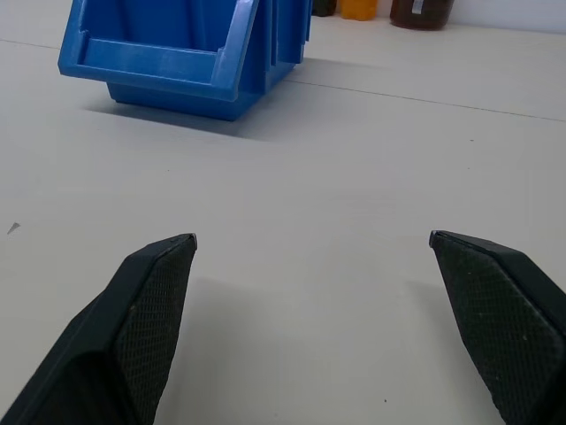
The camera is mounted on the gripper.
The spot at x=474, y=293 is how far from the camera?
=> Depth: 8.1 centimetres.
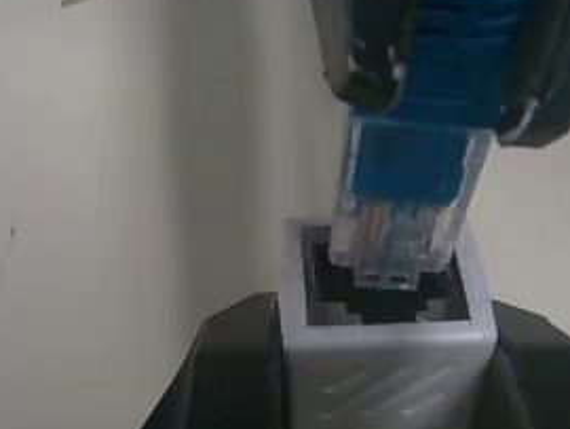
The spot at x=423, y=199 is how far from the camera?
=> Depth: 7.0 centimetres.
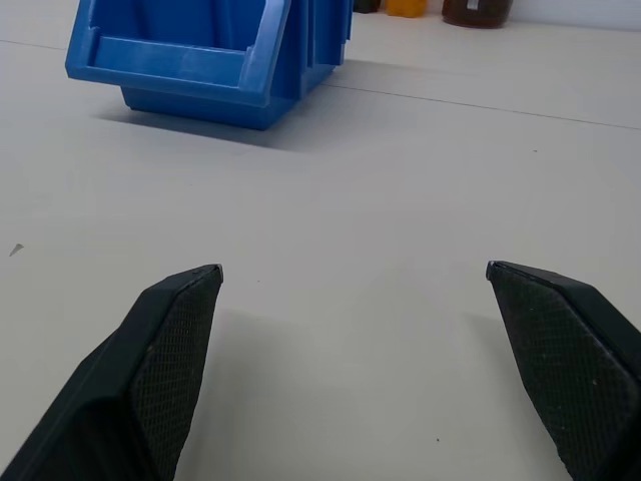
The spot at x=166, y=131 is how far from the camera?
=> Depth: 22.1 centimetres.
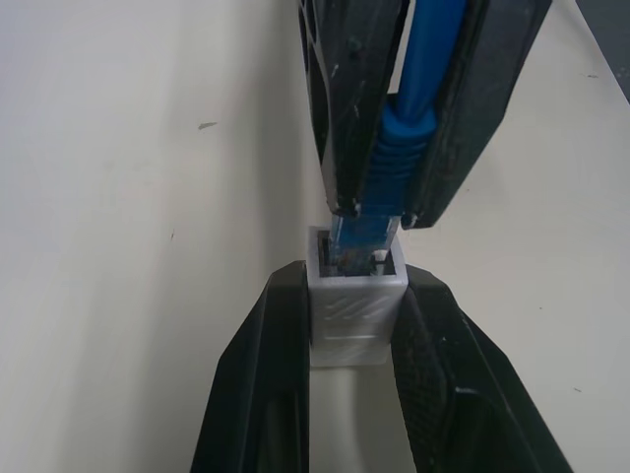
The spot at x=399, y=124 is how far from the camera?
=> Depth: 5.7 centimetres.
